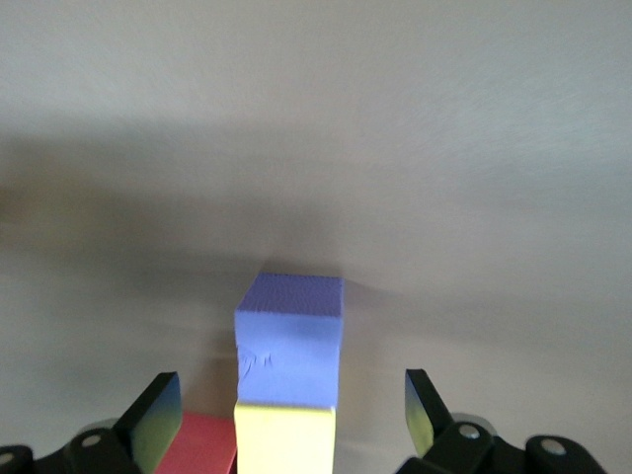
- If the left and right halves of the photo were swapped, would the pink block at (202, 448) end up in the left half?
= no
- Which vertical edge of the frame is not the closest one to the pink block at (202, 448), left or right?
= right
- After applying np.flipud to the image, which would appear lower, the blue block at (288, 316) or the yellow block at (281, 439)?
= the blue block
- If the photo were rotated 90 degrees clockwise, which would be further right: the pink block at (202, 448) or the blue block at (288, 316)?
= the blue block
